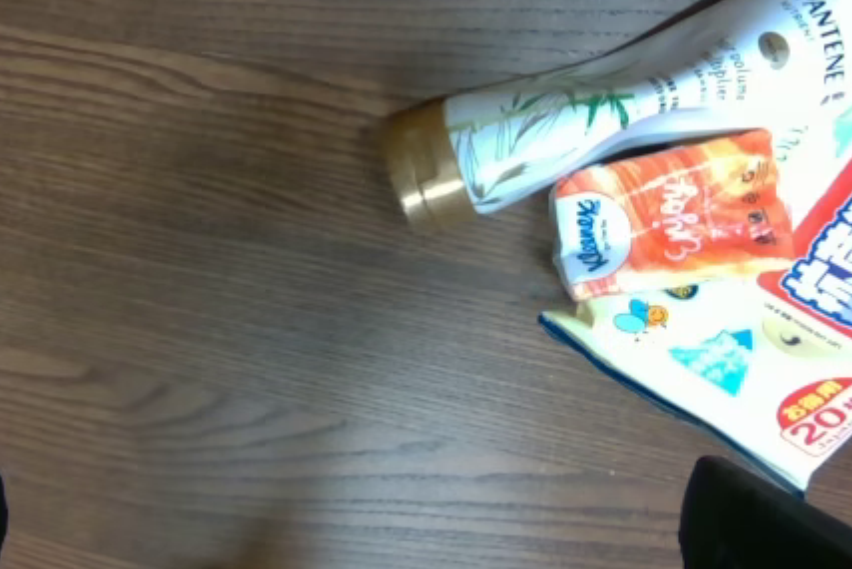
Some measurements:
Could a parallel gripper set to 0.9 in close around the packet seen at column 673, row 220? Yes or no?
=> No
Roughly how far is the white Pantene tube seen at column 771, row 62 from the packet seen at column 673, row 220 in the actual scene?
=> 2.3 in
